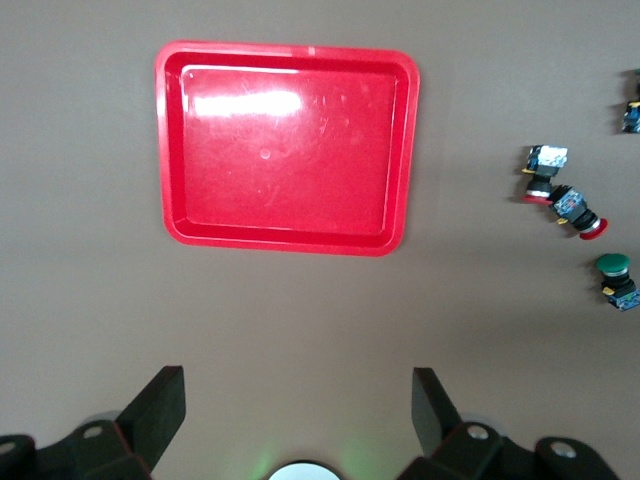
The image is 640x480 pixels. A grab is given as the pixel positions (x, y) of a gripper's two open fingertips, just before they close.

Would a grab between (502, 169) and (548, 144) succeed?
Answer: No

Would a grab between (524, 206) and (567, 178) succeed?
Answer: Yes

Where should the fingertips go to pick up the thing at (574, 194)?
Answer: [[532, 209], [575, 180]]

